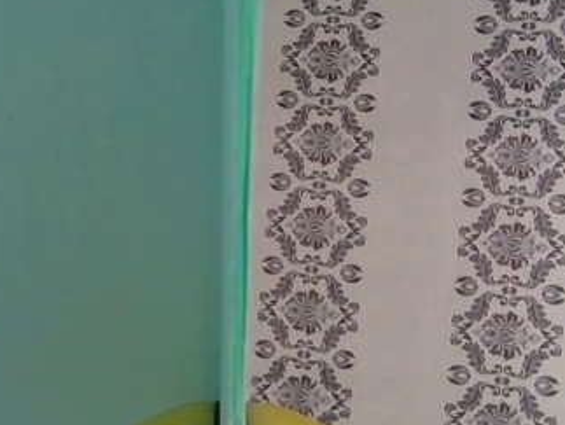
Seen from the camera, the spot at (364, 378) lies at a depth of 48 centimeters.
The range from the camera to the spot at (453, 91) is 48 centimeters.
The estimated distance from the spot at (453, 91) to the spot at (551, 23) is 8 centimeters.
From the viewpoint of this photo, the spot at (299, 196) is 49 centimeters away.
